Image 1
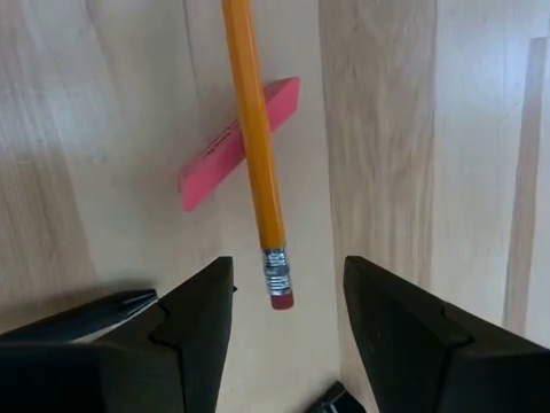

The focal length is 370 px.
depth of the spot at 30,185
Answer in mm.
109 millimetres
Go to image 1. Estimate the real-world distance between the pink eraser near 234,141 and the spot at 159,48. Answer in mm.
37 millimetres
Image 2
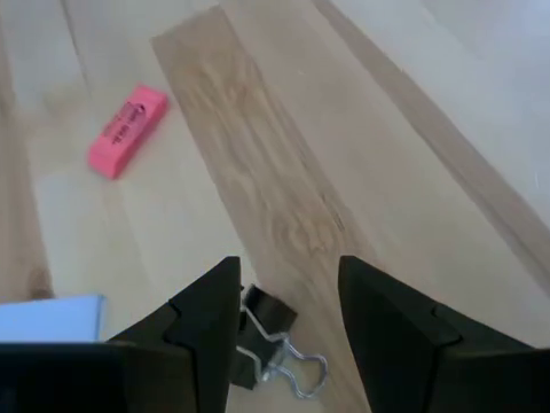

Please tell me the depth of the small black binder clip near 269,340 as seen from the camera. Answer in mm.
131 millimetres
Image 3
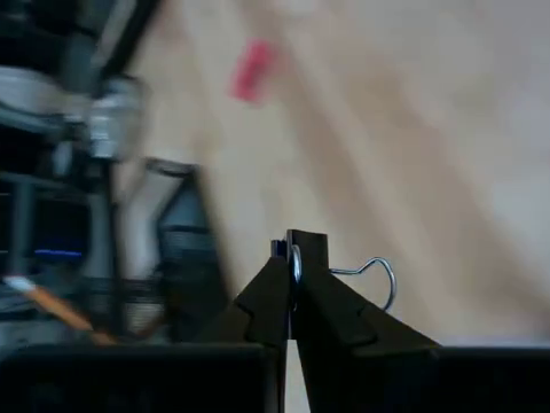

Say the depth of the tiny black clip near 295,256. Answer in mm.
104 millimetres
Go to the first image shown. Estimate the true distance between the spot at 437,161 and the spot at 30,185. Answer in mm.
147 millimetres
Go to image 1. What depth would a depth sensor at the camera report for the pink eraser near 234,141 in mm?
107 millimetres
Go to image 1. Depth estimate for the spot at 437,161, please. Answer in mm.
153 millimetres
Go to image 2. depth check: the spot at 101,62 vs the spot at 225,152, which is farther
The spot at 101,62
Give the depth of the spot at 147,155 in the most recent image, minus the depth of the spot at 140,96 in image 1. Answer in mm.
371 millimetres
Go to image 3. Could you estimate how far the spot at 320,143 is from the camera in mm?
256 millimetres
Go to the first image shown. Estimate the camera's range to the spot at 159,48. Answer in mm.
110 millimetres
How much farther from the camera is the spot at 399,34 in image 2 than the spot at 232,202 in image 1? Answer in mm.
56 millimetres
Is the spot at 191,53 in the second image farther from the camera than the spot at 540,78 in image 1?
Yes
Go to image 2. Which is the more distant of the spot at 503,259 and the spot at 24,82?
The spot at 24,82
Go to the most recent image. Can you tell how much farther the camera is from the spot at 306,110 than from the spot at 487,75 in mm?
89 millimetres
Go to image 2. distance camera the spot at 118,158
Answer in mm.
177 millimetres
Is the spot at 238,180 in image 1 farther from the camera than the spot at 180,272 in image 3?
No
